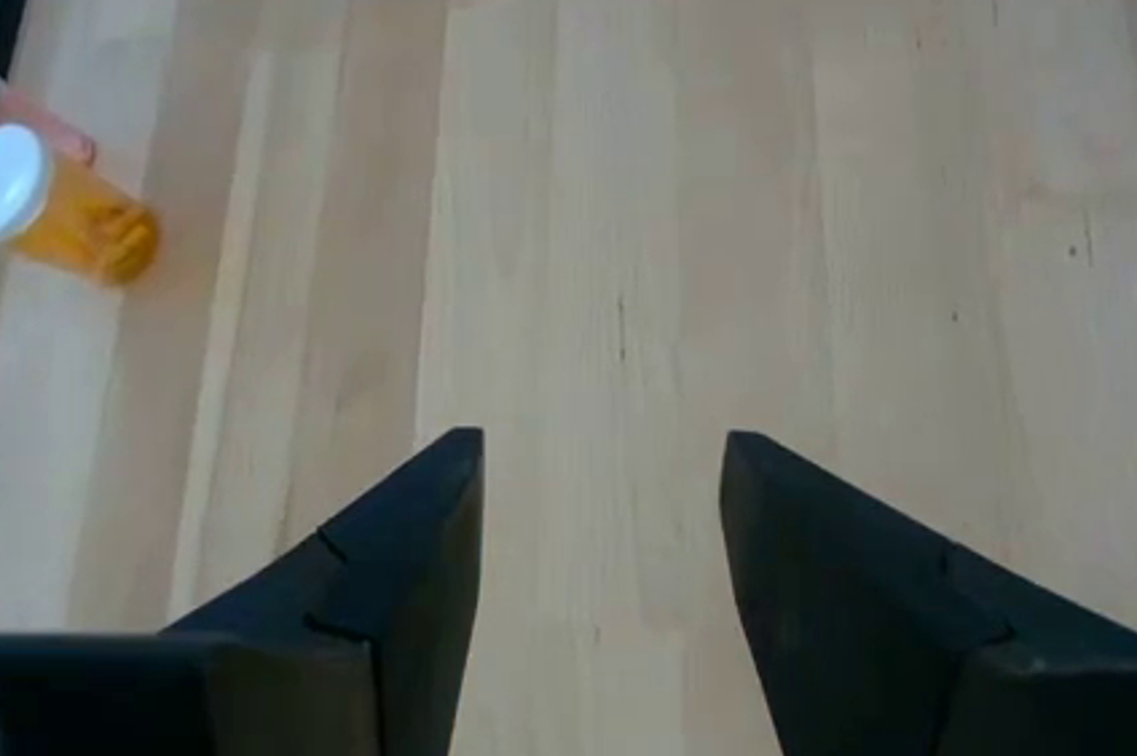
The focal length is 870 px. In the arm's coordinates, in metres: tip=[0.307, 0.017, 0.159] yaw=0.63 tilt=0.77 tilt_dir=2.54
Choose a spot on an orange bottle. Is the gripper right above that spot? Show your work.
Orange bottle: at (38, 210)
Where the gripper would land: (736, 581)
Offset right in the picture ≈ -0.230 m
Offset up in the picture ≈ 0.129 m
Picture right, in the arm's axes = (cos(yaw), sin(yaw)) = (cos(0.63), sin(0.63)) = (0.808, 0.589)
Picture up, in the arm's axes = (-sin(yaw), cos(yaw)) = (-0.589, 0.808)
Move = offset right * picture right + offset up * picture up = -0.230 * (0.808, 0.589) + 0.129 * (-0.589, 0.808) = (-0.262, -0.031) m
Goal = tip + move = (0.307, 0.017) + (-0.262, -0.031) = (0.045, -0.014) m
Length of the move = sqrt((-0.262)^2 + (-0.031)^2) = 0.264 m
Lined up (within 0.02 m)? 0.264 >= 0.02, so no
